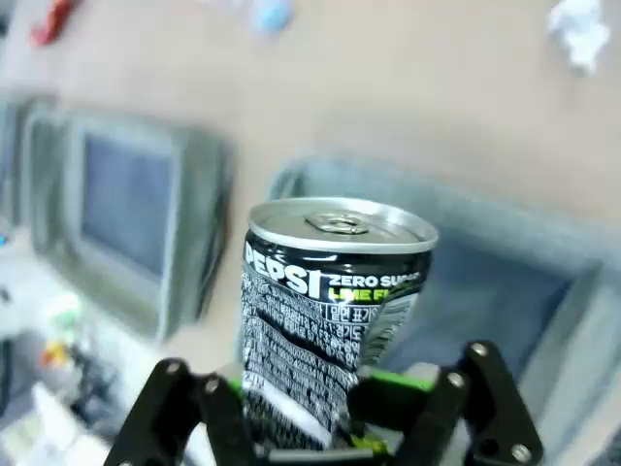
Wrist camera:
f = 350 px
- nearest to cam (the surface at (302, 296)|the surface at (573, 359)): surface at (302, 296)
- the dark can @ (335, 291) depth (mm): 95
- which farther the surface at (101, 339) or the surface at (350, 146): surface at (101, 339)
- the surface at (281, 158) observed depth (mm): 313
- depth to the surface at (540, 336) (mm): 251
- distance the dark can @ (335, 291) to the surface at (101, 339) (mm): 841
